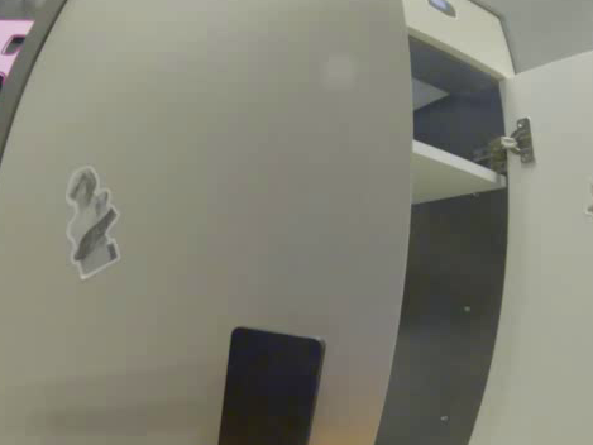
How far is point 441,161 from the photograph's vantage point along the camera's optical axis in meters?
0.401

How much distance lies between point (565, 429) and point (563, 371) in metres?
0.064

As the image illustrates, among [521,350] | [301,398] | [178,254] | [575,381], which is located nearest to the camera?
[301,398]

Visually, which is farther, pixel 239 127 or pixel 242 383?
pixel 239 127

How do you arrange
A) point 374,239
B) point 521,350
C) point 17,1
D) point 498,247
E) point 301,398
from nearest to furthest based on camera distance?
1. point 301,398
2. point 374,239
3. point 521,350
4. point 498,247
5. point 17,1

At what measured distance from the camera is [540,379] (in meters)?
0.321

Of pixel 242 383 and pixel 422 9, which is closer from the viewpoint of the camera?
pixel 242 383

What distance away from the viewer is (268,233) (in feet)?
0.590

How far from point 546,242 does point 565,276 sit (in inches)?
1.89

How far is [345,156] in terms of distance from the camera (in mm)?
200

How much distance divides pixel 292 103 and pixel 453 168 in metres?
0.282

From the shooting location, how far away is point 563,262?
336 mm

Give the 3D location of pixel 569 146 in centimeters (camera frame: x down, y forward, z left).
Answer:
(-9.8, 34.2, -28.4)

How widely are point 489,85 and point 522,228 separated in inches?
8.58

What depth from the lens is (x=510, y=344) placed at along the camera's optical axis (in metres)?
0.376

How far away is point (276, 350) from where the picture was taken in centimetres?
14.2

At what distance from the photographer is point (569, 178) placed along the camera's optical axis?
0.341m

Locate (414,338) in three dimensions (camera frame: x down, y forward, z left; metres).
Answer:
(0.184, 0.546, -0.174)

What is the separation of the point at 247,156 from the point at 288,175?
2.2 cm

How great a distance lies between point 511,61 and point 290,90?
389mm

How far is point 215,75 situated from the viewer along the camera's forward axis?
0.587ft

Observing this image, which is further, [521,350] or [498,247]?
[498,247]

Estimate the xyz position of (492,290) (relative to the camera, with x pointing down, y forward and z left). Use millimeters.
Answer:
(82, 429, -232)
